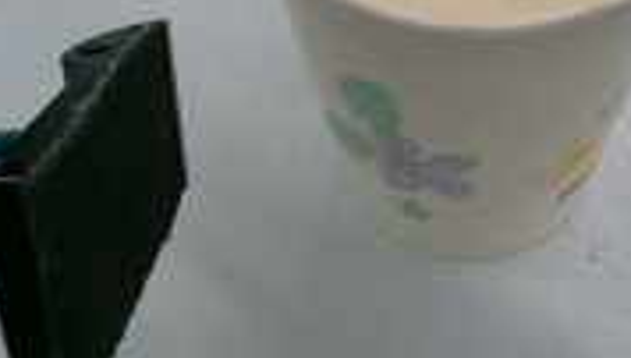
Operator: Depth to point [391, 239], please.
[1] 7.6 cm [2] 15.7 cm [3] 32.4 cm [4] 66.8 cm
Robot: [2]
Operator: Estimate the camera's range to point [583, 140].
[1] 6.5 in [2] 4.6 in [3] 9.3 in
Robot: [2]
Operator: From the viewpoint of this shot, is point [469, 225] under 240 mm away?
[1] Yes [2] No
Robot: [1]
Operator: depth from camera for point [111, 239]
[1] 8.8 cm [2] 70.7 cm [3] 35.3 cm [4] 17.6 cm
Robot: [1]
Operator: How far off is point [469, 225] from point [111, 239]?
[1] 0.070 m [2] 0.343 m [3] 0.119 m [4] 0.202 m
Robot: [1]
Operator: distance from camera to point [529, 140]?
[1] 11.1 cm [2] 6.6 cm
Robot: [1]
